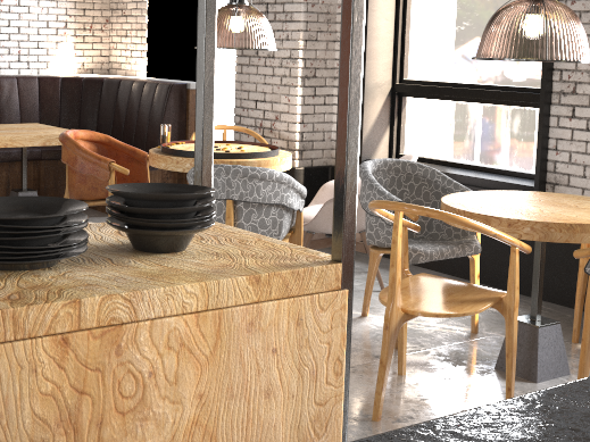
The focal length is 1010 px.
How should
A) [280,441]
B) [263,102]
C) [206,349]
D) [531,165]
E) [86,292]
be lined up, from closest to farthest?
[86,292] < [206,349] < [280,441] < [531,165] < [263,102]

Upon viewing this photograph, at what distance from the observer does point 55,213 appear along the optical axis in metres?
2.21

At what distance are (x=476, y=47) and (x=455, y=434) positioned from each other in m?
6.04

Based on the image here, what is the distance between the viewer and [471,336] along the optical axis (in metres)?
5.49

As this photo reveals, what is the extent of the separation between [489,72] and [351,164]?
4884 mm

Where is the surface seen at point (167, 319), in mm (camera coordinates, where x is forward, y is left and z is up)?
(2009, 254, -197)

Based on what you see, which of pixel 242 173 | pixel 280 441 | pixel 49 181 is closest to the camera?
pixel 280 441

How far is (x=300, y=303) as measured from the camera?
7.30 ft

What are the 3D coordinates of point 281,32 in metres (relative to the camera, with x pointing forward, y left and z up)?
(7.58, 0.10, 1.43)

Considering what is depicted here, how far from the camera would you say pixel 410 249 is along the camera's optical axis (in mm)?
5122

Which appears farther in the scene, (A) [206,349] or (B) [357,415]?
(B) [357,415]

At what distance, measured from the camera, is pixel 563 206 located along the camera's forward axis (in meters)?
4.82

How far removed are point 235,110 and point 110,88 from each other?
1844 mm

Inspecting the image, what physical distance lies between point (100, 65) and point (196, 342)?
8.71m

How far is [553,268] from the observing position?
20.5ft

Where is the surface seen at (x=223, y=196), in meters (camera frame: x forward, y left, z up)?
(5.09, 0.36, 0.13)

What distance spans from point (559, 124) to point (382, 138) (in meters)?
1.66

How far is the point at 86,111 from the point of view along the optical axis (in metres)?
9.48

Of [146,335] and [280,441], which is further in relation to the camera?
[280,441]

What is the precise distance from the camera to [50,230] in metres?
2.04

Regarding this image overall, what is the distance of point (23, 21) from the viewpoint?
384 inches

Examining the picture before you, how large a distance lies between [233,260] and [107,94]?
7460 mm

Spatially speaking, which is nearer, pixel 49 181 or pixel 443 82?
pixel 443 82
